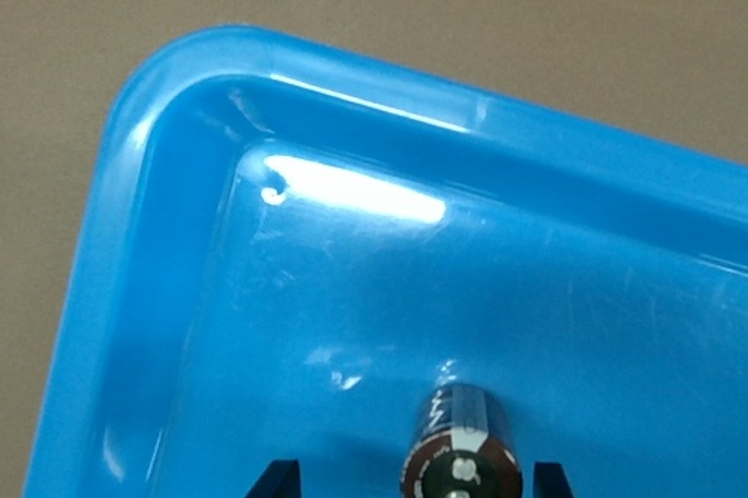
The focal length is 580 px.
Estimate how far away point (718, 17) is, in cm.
17.2
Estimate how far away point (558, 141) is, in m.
0.14
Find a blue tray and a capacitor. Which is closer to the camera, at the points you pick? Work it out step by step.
Blue tray: pixel (329, 231), depth ≈ 17.8 cm
Capacitor: pixel (462, 479), depth ≈ 14.3 cm
Depths: 14.3 < 17.8
Answer: capacitor
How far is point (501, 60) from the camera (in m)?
0.17
